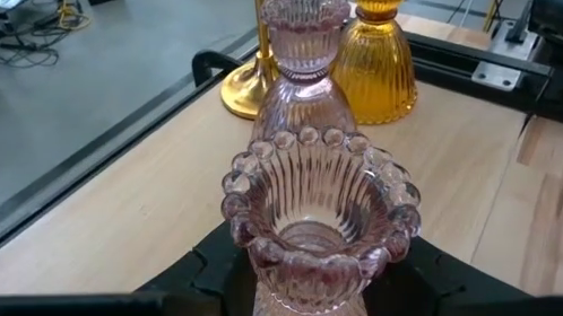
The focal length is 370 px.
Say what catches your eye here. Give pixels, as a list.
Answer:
- ribbed pink glass holder (317, 234)

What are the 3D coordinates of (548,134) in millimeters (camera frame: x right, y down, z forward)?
(312, -27, 432)

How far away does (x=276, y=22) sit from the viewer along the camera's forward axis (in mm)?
151

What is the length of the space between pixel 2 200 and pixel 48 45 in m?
1.447

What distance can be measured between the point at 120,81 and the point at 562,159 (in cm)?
218.2

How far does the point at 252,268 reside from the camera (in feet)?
0.290

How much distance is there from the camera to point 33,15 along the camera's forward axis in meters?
2.827

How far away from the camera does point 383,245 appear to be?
0.078m

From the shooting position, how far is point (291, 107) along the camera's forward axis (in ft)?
0.571

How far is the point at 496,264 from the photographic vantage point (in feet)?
1.062

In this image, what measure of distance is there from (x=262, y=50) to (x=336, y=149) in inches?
6.25

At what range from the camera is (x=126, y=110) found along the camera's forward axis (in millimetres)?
1927

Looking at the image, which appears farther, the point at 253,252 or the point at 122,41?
the point at 122,41

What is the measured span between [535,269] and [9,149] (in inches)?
82.89

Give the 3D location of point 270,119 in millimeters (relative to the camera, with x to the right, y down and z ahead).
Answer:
(-5, -19, 181)

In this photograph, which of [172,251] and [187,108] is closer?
[172,251]

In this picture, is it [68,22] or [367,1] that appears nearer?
[367,1]

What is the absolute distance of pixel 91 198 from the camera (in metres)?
0.201
